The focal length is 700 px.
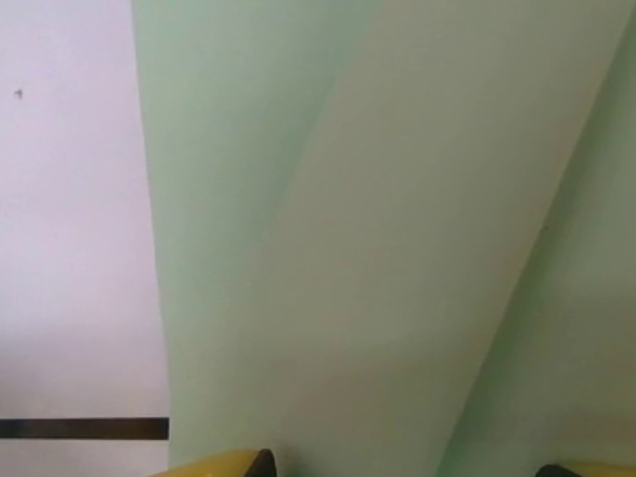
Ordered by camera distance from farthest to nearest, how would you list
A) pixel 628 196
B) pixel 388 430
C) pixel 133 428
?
pixel 133 428 > pixel 388 430 > pixel 628 196

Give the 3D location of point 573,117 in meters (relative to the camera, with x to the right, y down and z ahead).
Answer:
(0.025, -0.012, 0.066)

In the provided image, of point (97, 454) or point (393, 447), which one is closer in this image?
point (393, 447)

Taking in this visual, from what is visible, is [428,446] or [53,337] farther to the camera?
[53,337]

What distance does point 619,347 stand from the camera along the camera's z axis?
0.223 ft

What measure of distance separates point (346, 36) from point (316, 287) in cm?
3.0

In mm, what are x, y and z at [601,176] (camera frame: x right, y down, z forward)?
(28, -6, 66)

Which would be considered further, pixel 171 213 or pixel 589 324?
pixel 171 213

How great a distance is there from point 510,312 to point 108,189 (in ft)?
0.18

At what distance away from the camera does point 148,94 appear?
89 mm

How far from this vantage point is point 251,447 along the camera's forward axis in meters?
0.10

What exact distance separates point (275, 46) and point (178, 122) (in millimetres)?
17

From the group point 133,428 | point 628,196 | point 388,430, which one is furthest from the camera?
point 133,428

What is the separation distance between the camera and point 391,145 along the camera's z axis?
0.08 metres

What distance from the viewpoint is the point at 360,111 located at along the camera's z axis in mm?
77

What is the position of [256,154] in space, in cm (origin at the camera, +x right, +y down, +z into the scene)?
(-0.7, -1.0, 8.4)

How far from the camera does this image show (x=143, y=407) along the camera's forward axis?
4.09 inches

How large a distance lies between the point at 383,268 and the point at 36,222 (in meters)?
0.05

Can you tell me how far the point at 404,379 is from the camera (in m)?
0.08

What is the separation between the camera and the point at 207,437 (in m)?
0.10

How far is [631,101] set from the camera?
62 mm

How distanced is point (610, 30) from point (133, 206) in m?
0.06

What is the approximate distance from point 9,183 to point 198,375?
4.0 cm
